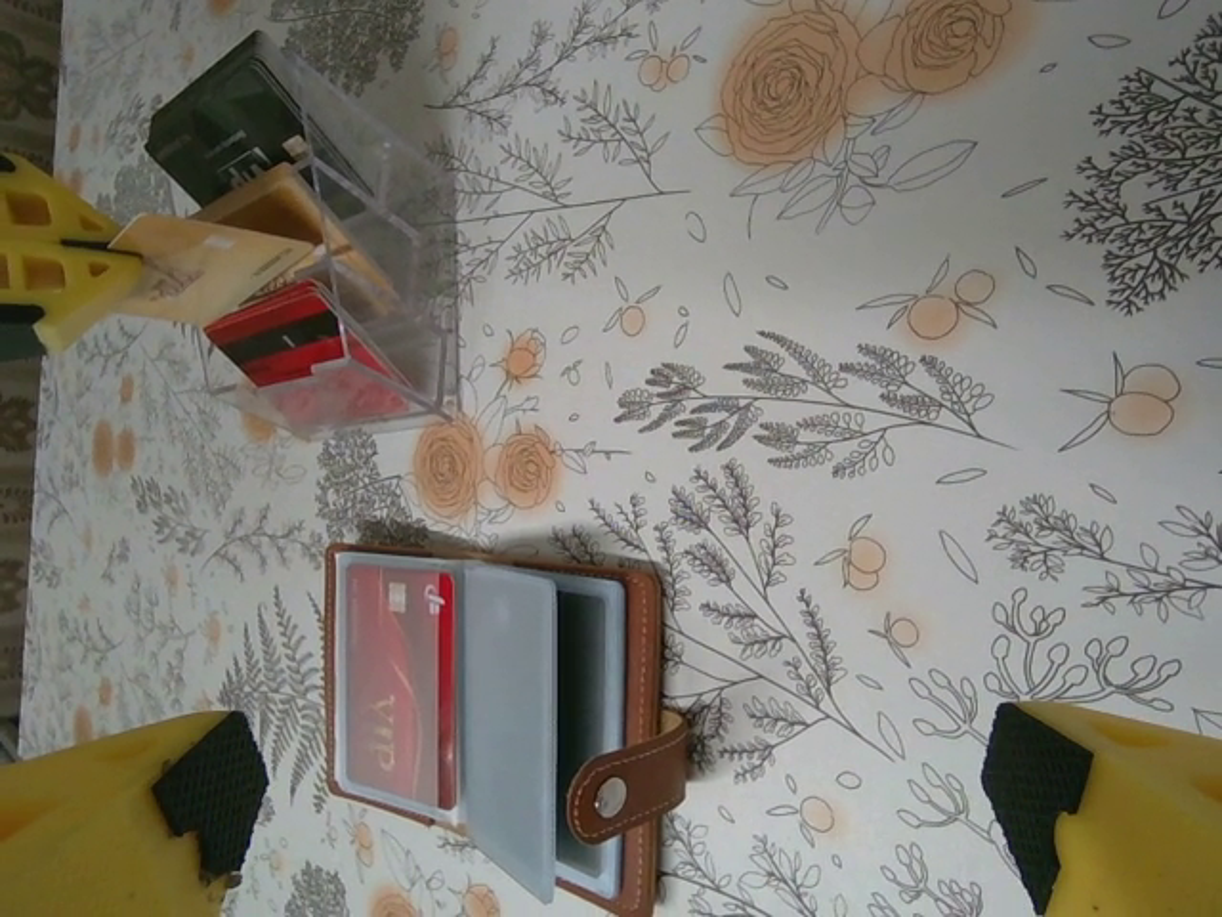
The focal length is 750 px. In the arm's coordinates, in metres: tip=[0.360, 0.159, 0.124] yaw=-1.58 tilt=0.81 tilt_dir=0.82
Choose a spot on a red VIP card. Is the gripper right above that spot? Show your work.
Red VIP card: at (398, 679)
Where the gripper would land: (900, 627)
Gap right in the picture: about -0.182 m
Gap up in the picture: about -0.032 m
Picture right, in the arm's axes = (cos(yaw), sin(yaw)) = (cos(-1.58), sin(-1.58)) = (-0.009, -1.000)
Picture up, in the arm's axes = (-sin(yaw), cos(yaw)) = (1.000, -0.009)
Move = gap right * picture right + gap up * picture up = -0.182 * (-0.009, -1.000) + (-0.032) * (1.000, -0.009) = (-0.030, 0.182) m
Target = tip + move = (0.360, 0.159) + (-0.030, 0.182) = (0.330, 0.341) m
Distance to move = sqrt((-0.030)^2 + 0.182^2) = 0.184 m
Lined up (within 0.02 m)? 0.184 >= 0.02, so no
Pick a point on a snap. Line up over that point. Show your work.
Snap: at (611, 797)
Where the gripper would land: (900, 627)
Gap right in the picture: about -0.061 m
Gap up in the picture: about -0.043 m
Picture right, in the arm's axes = (cos(yaw), sin(yaw)) = (cos(-1.58), sin(-1.58)) = (-0.009, -1.000)
Picture up, in the arm's axes = (-sin(yaw), cos(yaw)) = (1.000, -0.009)
Move = gap right * picture right + gap up * picture up = -0.061 * (-0.009, -1.000) + (-0.043) * (1.000, -0.009) = (-0.042, 0.061) m
Target = tip + move = (0.360, 0.159) + (-0.042, 0.061) = (0.318, 0.220) m
Distance to move = sqrt((-0.042)^2 + 0.061^2) = 0.074 m
Already lined up (within 0.02 m)? 0.074 >= 0.02, so no
